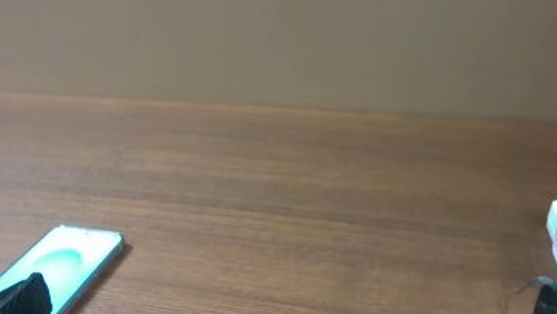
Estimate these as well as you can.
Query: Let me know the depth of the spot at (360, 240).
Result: Approximately 16.2 in.
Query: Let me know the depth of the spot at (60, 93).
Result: Approximately 28.6 in.
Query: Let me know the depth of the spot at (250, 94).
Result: Approximately 26.1 in.
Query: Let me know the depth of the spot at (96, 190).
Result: Approximately 19.4 in.
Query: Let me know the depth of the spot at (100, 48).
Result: Approximately 26.7 in.
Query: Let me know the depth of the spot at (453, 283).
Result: Approximately 14.3 in.
